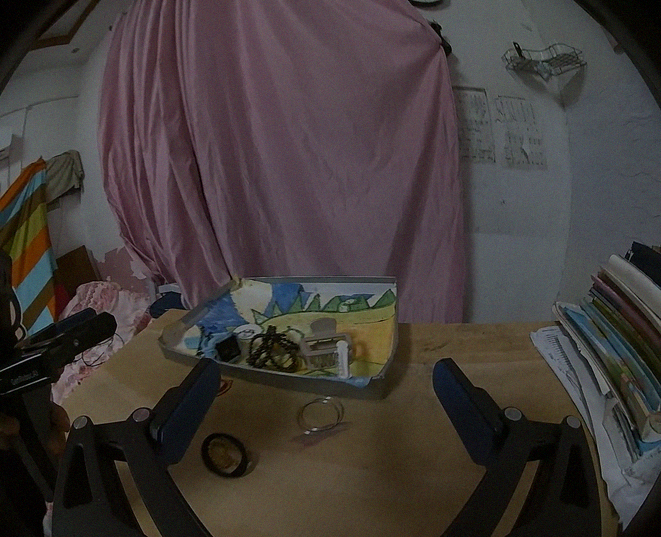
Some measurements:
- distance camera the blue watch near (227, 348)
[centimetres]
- 31.7 cm
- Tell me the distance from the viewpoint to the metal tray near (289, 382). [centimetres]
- 26.5 cm
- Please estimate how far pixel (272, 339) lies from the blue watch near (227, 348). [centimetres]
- 6.4 cm
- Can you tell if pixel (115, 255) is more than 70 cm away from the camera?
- Yes
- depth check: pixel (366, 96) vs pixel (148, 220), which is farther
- Pixel (148, 220)
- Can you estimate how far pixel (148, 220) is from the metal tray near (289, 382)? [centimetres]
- 124.1 cm
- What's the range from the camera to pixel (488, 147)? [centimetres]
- 63.8 cm
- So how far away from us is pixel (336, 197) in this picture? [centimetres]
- 82.3 cm
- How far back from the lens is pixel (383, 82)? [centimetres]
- 58.0 cm
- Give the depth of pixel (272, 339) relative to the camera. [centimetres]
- 32.5 cm
